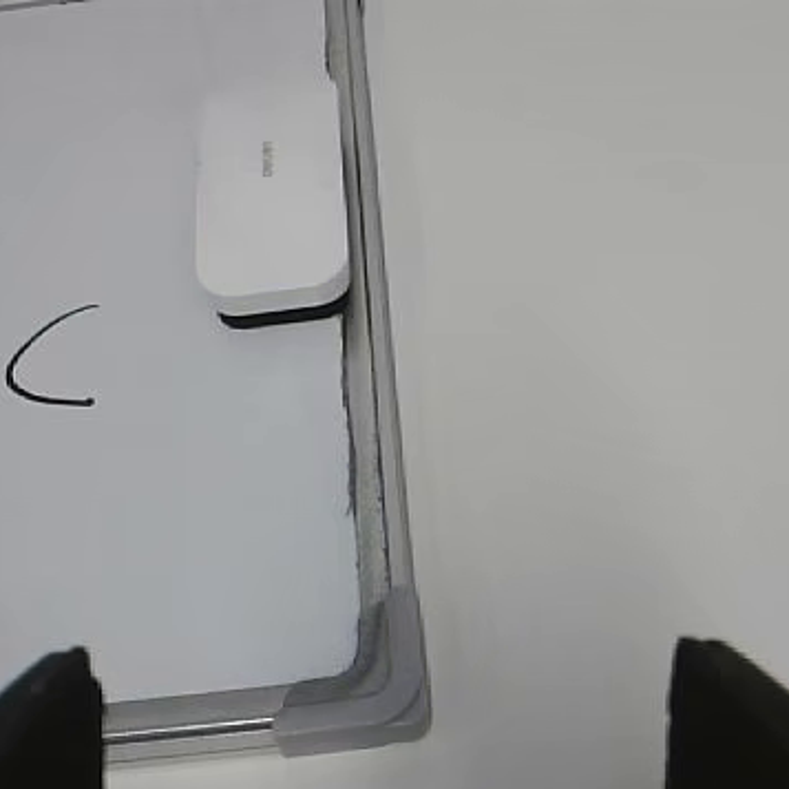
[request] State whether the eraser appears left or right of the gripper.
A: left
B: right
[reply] A
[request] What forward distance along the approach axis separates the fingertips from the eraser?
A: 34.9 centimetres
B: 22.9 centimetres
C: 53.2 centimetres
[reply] A
